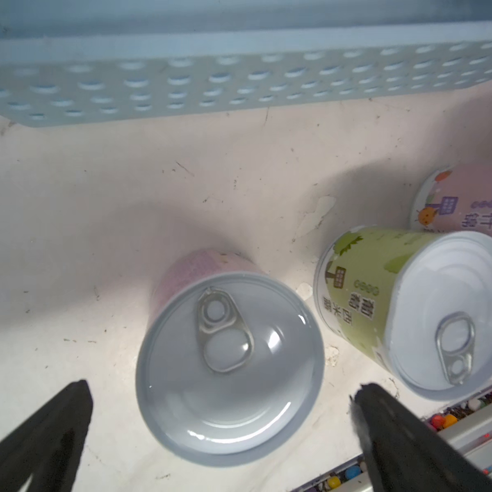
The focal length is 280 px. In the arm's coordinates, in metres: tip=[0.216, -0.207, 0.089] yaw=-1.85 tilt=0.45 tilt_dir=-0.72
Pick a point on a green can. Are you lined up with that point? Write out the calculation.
Green can: pixel (417, 296)
Going straight down, the gripper lands at: (219, 377)
Error right in the image ≈ 0.088 m
Error up in the image ≈ 0.026 m
Image right, in the arm's axes = (cos(yaw), sin(yaw)) = (cos(-1.85), sin(-1.85)) = (-0.276, -0.961)
Image up, in the arm's axes = (-sin(yaw), cos(yaw)) = (0.961, -0.276)
Move = error right × image right + error up × image up = 0.088 × (-0.276, -0.961) + 0.026 × (0.961, -0.276) = (0.001, -0.092) m
Goal = tip + move = (0.216, -0.207) + (0.001, -0.092) = (0.217, -0.299) m
Distance to move = √(0.001² + (-0.092)²) = 0.092 m
Lined up (within 0.02 m)? 0.092 ≥ 0.02, so no
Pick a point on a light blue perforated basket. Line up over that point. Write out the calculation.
Light blue perforated basket: pixel (352, 48)
Going straight down, the gripper lands at: (219, 377)
Error right in the image ≈ 0.035 m
Error up in the image ≈ 0.105 m
Image right, in the arm's axes = (cos(yaw), sin(yaw)) = (cos(-1.85), sin(-1.85)) = (-0.276, -0.961)
Image up, in the arm's axes = (-sin(yaw), cos(yaw)) = (0.961, -0.276)
Move = error right × image right + error up × image up = 0.035 × (-0.276, -0.961) + 0.105 × (0.961, -0.276) = (0.091, -0.063) m
Goal = tip + move = (0.216, -0.207) + (0.091, -0.063) = (0.307, -0.270) m
Distance to move = √(0.091² + (-0.063)²) = 0.111 m
Lined up already (within 0.02 m)? 0.111 ≥ 0.02, so no
